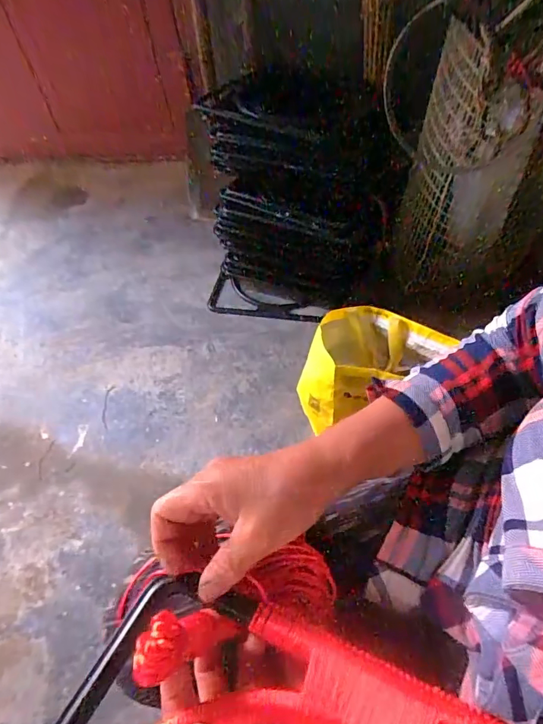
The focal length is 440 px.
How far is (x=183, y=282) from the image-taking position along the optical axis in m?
1.170

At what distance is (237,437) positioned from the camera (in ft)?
2.826

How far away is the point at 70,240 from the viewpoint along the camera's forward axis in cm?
132.8

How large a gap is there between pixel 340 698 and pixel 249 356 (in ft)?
2.512

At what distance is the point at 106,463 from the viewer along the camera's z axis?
2.810ft

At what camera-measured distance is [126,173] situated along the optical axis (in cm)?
136.4

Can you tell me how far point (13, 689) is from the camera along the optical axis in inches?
25.11

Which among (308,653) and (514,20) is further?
(514,20)

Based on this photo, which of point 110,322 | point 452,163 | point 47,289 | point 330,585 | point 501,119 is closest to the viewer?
point 330,585

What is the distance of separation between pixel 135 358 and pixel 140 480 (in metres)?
0.308

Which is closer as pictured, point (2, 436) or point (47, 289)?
point (2, 436)

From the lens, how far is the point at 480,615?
268mm

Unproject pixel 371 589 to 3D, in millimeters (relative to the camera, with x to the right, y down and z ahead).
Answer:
(77, 175, 323)

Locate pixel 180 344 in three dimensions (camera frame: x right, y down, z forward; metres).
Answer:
(-0.204, -0.037, 1.033)

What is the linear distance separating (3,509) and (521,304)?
88.1cm

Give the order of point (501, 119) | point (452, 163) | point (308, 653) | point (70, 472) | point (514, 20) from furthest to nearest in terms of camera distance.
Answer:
point (70, 472)
point (452, 163)
point (501, 119)
point (514, 20)
point (308, 653)

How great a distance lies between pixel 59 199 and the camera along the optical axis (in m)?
1.351

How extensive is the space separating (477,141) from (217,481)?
2.277 feet

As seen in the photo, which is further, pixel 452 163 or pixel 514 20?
pixel 452 163

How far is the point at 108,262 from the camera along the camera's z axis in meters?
1.286

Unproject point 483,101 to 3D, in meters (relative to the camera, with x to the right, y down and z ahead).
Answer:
(0.319, -0.389, 0.653)

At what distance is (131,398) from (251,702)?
2.475ft

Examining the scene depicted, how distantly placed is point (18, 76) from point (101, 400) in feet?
2.891
